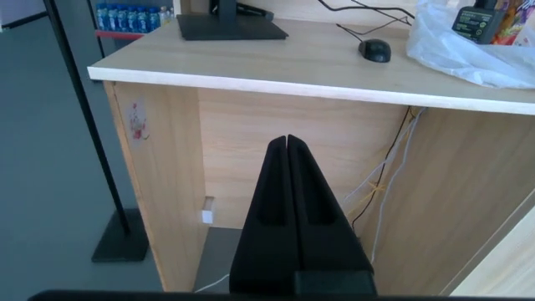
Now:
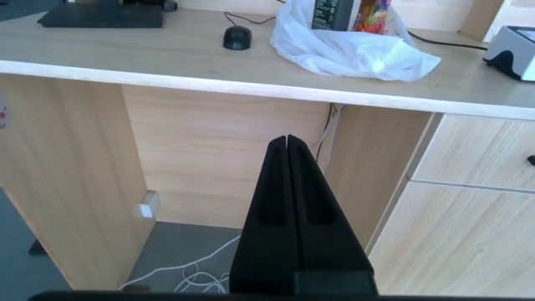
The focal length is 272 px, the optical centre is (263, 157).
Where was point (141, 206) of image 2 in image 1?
[203, 212]
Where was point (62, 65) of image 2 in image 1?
[249, 75]
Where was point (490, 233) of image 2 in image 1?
out of view
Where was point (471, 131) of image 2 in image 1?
out of view
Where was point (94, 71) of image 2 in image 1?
[280, 81]
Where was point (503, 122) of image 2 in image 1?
out of view
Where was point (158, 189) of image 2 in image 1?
[216, 195]
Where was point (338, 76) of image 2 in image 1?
[502, 88]
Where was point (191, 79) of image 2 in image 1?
[376, 90]
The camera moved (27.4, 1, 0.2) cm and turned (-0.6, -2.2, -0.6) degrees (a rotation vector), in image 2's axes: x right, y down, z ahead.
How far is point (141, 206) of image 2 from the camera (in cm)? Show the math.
Same point in image 1: (203, 212)
Lens distortion: small
Without the rotation = (203, 212) rotated by (0.6, 2.2, 0.6) degrees = (213, 208)
Parallax in x = 213 - 141 = 72 px
Pixels from centre = 213 - 263 = -50 px
Depth = (focal length * move right - pixels from centre * move ahead) / parallax = (272 * 27.4 - (-50) * 0.2) / 72 = (7452.8 - (-10)) / 72 = 7462.8 / 72 = 103.7 cm
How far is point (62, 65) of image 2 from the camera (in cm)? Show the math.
Same point in image 1: (249, 75)
Lens distortion: small
Without the rotation = (249, 75) rotated by (0.6, 2.2, 0.6) degrees = (260, 72)
Parallax in x = 260 - 62 = 198 px
Pixels from centre = 260 - 263 = -3 px
Depth = (focal length * move right - pixels from centre * move ahead) / parallax = (272 * 27.4 - (-3) * 0.2) / 198 = (7452.8 - (-0.6)) / 198 = 7453.4 / 198 = 37.6 cm
